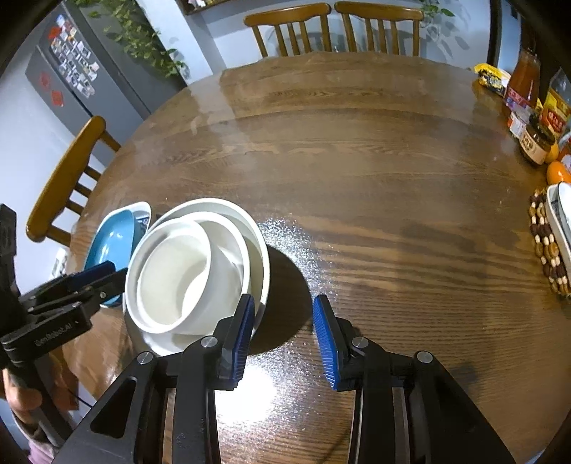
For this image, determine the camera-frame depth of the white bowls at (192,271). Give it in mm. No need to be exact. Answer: 181
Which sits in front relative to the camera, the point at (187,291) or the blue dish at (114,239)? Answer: point at (187,291)
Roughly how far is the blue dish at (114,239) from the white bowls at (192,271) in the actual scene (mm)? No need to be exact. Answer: 193
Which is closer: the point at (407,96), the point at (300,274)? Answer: point at (300,274)
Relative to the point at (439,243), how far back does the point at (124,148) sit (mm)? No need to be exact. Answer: 286
